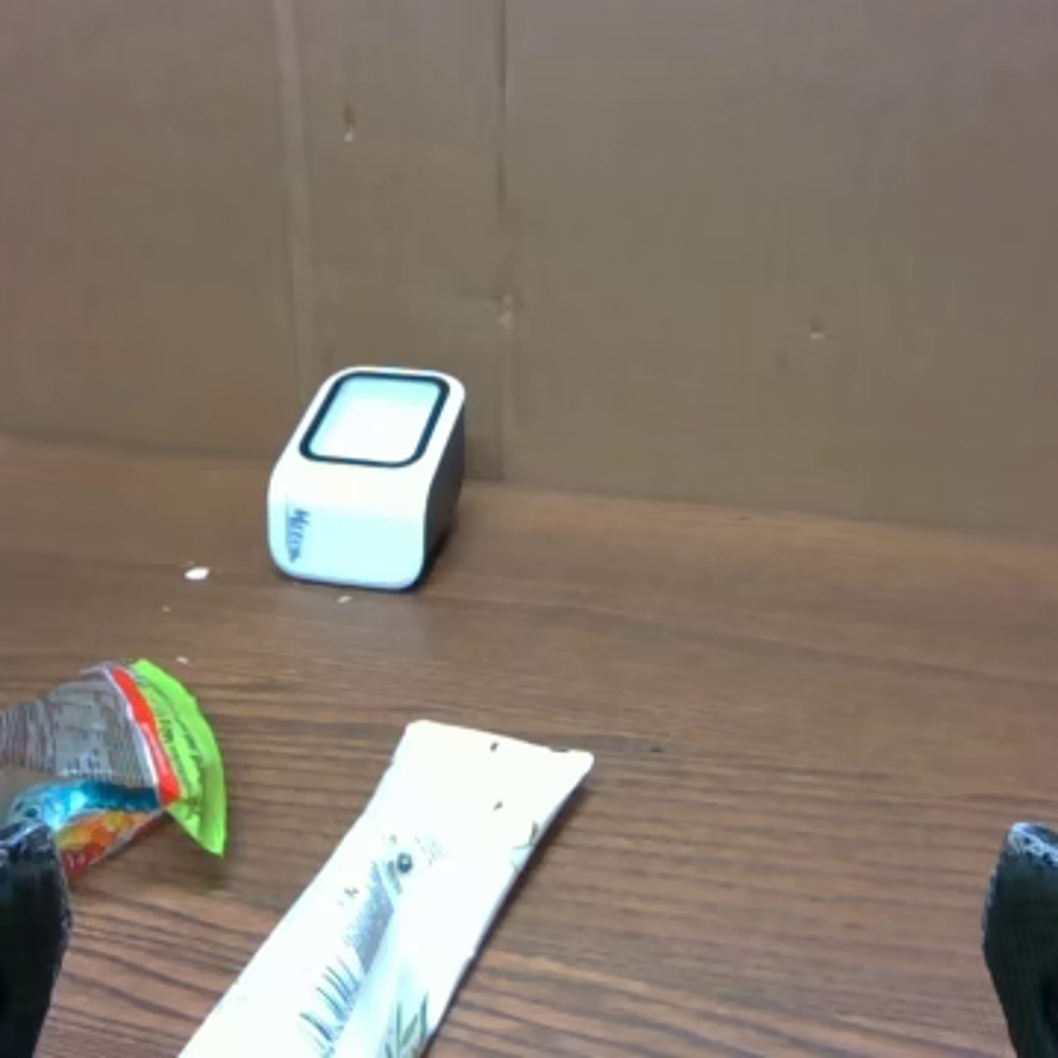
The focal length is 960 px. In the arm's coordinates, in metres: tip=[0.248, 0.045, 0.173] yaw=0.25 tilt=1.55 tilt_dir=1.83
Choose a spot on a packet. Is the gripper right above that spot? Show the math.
Packet: pixel (342, 988)
Spot straight below the gripper: below the image
Gap right in the image: about -0.044 m
Gap up in the image: about 0.094 m
Image right, in the arm's axes = (cos(yaw), sin(yaw)) = (cos(0.25), sin(0.25)) = (0.969, 0.247)
Image up, in the arm's axes = (-sin(yaw), cos(yaw)) = (-0.247, 0.969)
Move = gap right * image right + gap up * image up = -0.044 * (0.969, 0.247) + 0.094 * (-0.247, 0.969) = (-0.066, 0.080) m
Target = tip + move = (0.248, 0.045) + (-0.066, 0.080) = (0.182, 0.125) m
Distance to move = sqrt((-0.066)^2 + 0.080^2) = 0.104 m
Lined up (within 0.02 m)? 0.104 >= 0.02, so no
